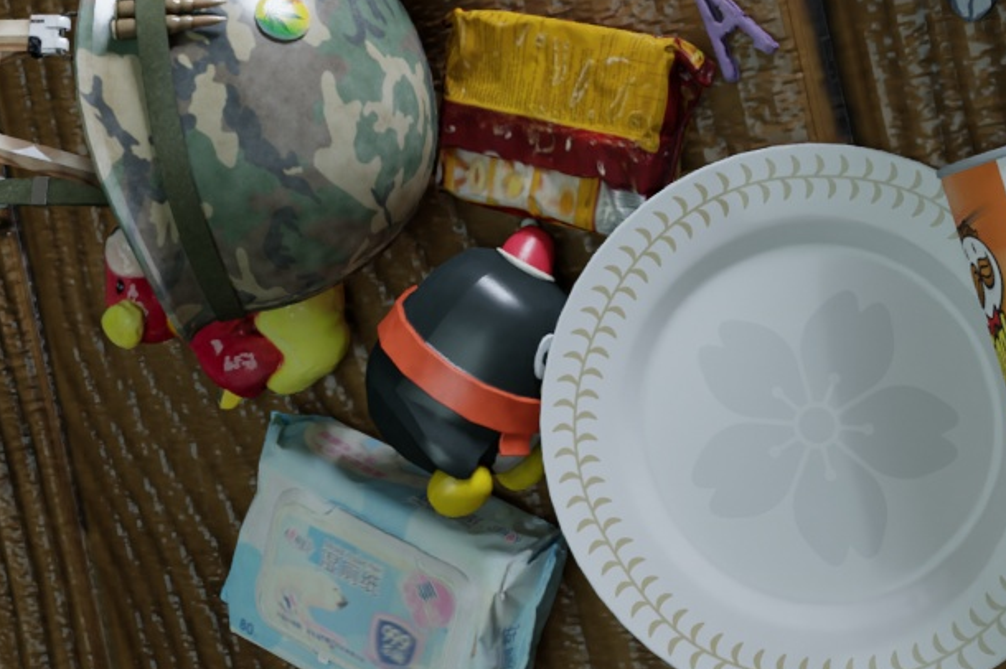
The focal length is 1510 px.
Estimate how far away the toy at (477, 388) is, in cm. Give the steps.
Opposite edges: (479, 248), (445, 517)
Real size: about 12.7 cm
Size in the image = sqrt((479 - 445)^2 + (517 - 248)^2) = 271 px
Distance = focal length * real size / size in the image = 1510 * 12.7 / 271 = 70.8 cm
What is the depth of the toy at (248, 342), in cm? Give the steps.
Opposite edges: (105, 292), (346, 353)
Real size: about 13.1 cm
Size in the image = sqrt((346 - 105)^2 + (353 - 292)^2) = 249 px
Distance = focal length * real size / size in the image = 1510 * 13.1 / 249 = 79.4 cm
